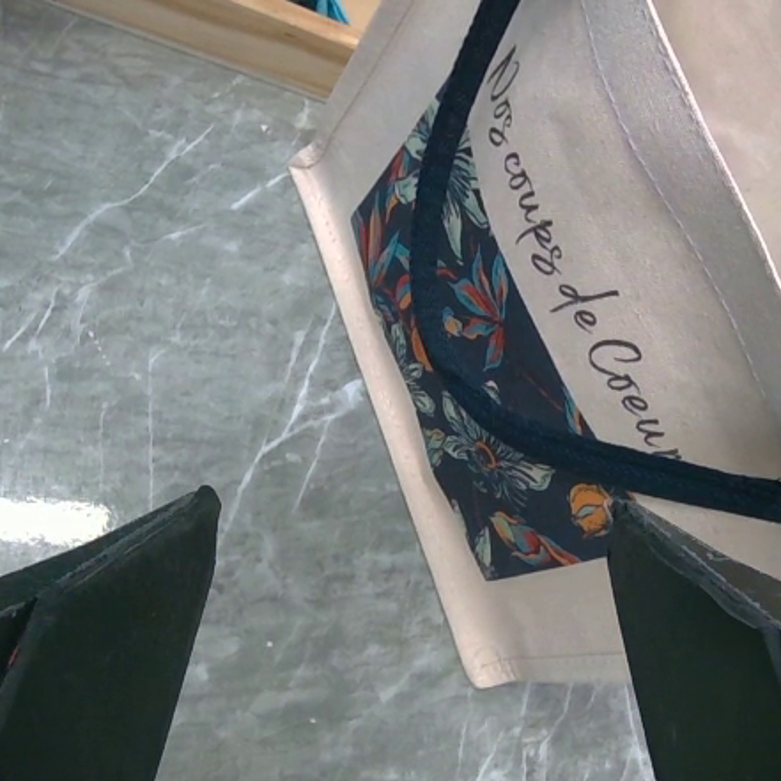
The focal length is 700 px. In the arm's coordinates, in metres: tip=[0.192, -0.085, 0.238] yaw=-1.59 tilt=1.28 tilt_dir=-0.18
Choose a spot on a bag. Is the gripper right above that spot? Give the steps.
Bag: at (725, 232)
Where the gripper would land: (202, 606)
Error right in the picture ~ 0.080 m
Error up in the picture ~ 0.083 m
Picture right, in the arm's axes = (cos(yaw), sin(yaw)) = (cos(-1.59), sin(-1.59)) = (-0.019, -1.000)
Picture up, in the arm's axes = (-sin(yaw), cos(yaw)) = (1.000, -0.019)
Move = error right * picture right + error up * picture up = 0.080 * (-0.019, -1.000) + 0.083 * (1.000, -0.019) = (0.081, -0.082) m
Target = tip + move = (0.192, -0.085) + (0.081, -0.082) = (0.273, -0.167) m
Length of the move = sqrt(0.081**2 + (-0.082)**2) = 0.115 m
Lined up (within 0.02 m)? 0.115 >= 0.02, so no
